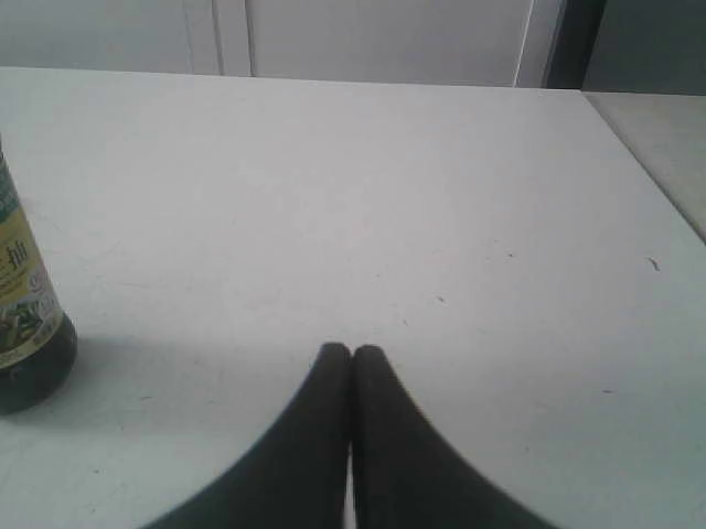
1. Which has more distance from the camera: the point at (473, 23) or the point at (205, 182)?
Of the point at (205, 182) and the point at (473, 23), the one farther from the camera is the point at (473, 23).
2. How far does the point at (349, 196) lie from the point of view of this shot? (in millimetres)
The camera's distance to the point at (349, 196) comes out to 469 mm.
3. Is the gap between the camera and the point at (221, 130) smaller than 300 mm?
no
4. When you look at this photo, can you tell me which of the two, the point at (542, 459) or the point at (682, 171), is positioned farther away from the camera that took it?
From the camera's viewpoint, the farther of the point at (542, 459) and the point at (682, 171) is the point at (682, 171).
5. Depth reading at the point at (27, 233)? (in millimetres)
The point at (27, 233) has a depth from the camera of 262 mm.
